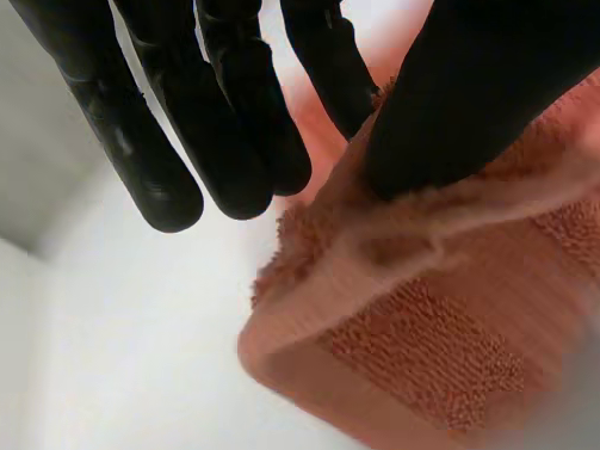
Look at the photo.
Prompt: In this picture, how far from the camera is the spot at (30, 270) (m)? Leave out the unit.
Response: 0.597

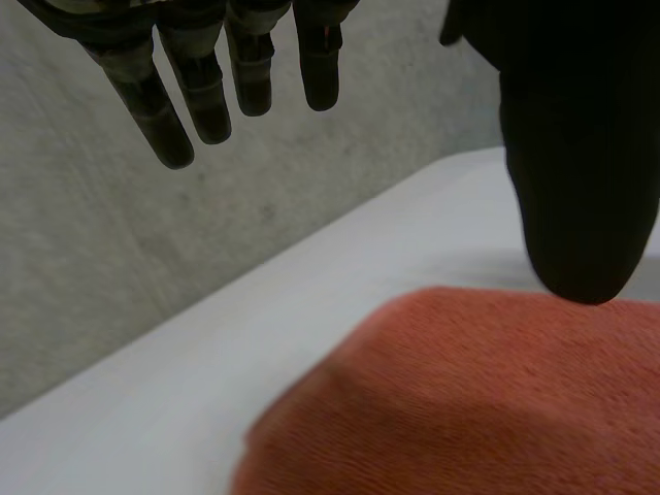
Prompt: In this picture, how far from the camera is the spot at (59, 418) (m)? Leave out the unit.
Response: 0.435

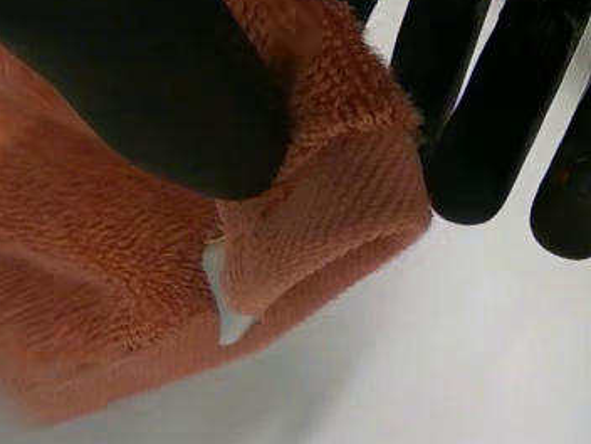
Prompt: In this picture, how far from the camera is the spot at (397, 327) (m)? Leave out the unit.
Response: 0.323

